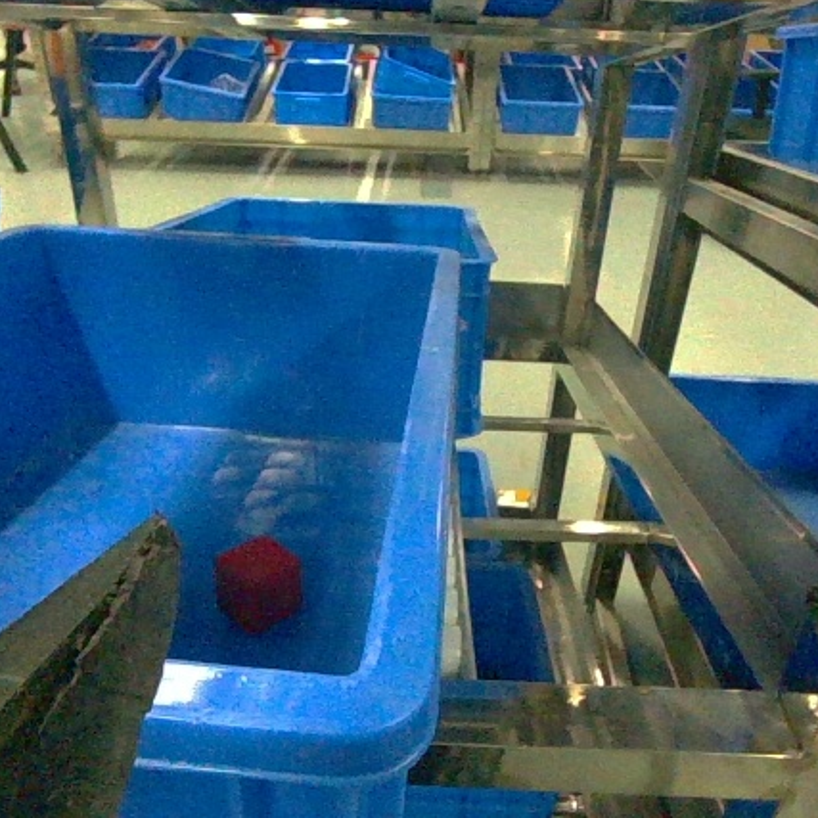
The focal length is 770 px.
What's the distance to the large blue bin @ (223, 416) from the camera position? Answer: Measured from the camera, the large blue bin @ (223, 416) is 65.3 cm away.
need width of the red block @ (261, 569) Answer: A gripper closing on the red block @ (261, 569) needs an opening of about 5.3 cm.
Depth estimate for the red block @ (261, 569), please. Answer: From the lens, the red block @ (261, 569) is about 42.4 cm away.
